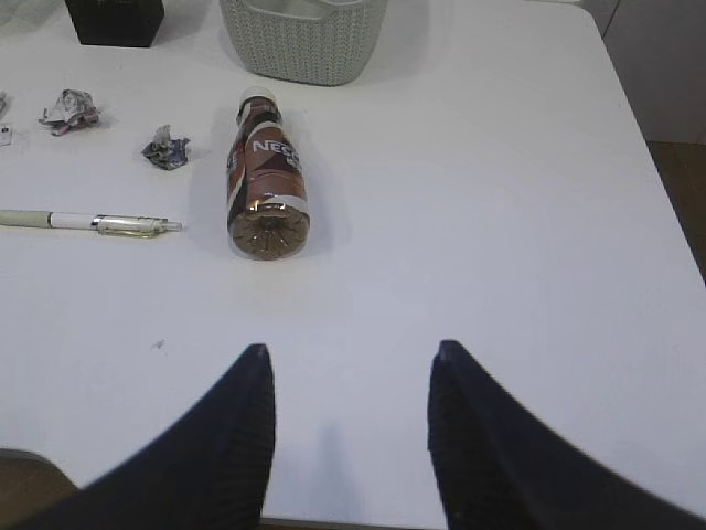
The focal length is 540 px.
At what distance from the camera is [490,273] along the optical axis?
408 millimetres

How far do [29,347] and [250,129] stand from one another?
0.214m

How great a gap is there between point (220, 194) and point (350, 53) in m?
0.187

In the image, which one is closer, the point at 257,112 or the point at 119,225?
the point at 119,225

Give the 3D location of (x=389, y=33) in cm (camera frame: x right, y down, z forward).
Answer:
(3.9, -23.6, 61.1)

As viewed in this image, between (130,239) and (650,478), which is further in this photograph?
(130,239)

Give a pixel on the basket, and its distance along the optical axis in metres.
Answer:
(302, 44), 0.496 metres

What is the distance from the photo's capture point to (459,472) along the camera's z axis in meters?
0.095

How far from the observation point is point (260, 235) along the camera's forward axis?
38.4cm

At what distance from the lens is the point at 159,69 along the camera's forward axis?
546 millimetres

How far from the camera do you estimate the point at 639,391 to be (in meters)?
0.355

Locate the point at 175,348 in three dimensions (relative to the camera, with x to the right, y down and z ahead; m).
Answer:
(-0.118, 0.069, 0.358)

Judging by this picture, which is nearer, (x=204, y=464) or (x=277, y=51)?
(x=204, y=464)

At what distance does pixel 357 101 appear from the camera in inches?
20.92

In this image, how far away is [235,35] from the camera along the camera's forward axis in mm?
515

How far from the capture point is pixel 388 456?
0.322 meters

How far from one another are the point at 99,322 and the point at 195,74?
0.935ft

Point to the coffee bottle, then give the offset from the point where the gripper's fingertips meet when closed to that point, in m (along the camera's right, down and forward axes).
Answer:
(264, 176), offset (-0.062, -0.073, 0.256)

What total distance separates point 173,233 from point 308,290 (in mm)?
116
